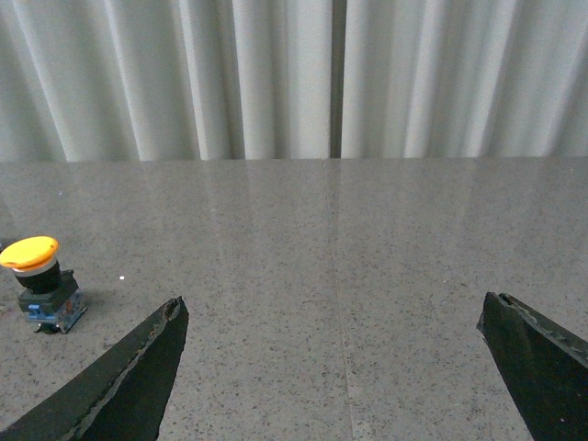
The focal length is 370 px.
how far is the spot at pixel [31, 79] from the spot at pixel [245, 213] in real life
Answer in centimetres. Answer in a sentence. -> Measured in 3D, the distance from the spot at pixel [245, 213] to the spot at pixel [31, 79] is 47.5 centimeters.
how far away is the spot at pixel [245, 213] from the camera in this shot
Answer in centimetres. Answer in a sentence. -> The camera is separated from the spot at pixel [245, 213] by 47.8 centimeters.
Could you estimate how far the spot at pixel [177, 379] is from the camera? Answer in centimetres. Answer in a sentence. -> Along the camera's viewing axis, the spot at pixel [177, 379] is 26.0 centimeters out.
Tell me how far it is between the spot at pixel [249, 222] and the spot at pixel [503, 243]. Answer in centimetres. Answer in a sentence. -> The straight-line distance between the spot at pixel [249, 222] and the spot at pixel [503, 243] is 29.4 centimeters.
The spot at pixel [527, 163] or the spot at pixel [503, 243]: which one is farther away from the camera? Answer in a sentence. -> Depth comparison of the spot at pixel [527, 163] and the spot at pixel [503, 243]: the farther is the spot at pixel [527, 163].
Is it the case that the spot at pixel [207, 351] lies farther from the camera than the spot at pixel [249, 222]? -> no
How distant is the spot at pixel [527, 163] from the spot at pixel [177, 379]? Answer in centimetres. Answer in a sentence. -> Measured in 3D, the distance from the spot at pixel [177, 379] to the spot at pixel [527, 163] is 63.4 centimeters.
